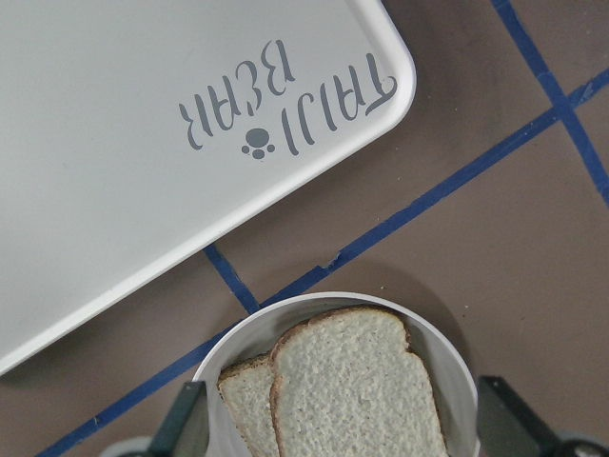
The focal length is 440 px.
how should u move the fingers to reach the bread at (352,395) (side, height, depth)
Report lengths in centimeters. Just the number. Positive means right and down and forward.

1.7, 6.0, 11.1

